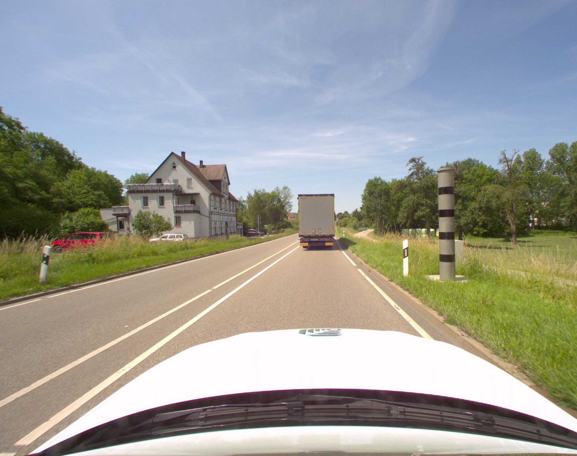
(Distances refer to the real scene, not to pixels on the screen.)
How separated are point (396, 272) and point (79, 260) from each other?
498 inches

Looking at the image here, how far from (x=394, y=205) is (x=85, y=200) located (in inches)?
2471

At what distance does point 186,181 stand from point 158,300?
1606 inches

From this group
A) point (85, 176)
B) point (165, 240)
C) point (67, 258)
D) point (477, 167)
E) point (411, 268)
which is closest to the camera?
point (411, 268)

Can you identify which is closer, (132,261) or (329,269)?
(329,269)

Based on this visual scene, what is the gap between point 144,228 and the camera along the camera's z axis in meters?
33.3

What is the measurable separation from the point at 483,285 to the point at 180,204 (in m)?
44.0

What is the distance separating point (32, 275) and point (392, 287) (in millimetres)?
10705

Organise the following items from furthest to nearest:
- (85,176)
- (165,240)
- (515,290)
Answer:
(85,176) → (165,240) → (515,290)

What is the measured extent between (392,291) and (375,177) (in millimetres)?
54768

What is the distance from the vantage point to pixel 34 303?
6.41 meters

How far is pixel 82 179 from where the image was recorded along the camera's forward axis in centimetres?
6851

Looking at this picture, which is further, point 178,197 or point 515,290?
point 178,197

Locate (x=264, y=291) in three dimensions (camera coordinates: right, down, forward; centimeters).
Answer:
(-56, 158, 665)

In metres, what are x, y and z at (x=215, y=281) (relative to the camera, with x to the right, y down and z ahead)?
(-2.11, 1.58, 8.09)

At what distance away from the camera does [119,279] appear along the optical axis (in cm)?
930

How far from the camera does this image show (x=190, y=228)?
41.6 m

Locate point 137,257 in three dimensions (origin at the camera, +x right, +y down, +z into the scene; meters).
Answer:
(-7.11, 1.41, 13.41)

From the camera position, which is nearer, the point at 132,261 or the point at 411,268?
the point at 411,268

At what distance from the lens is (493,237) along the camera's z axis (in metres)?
53.9

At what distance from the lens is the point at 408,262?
7.36m

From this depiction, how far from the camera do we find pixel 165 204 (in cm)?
4170

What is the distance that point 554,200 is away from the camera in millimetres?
55199
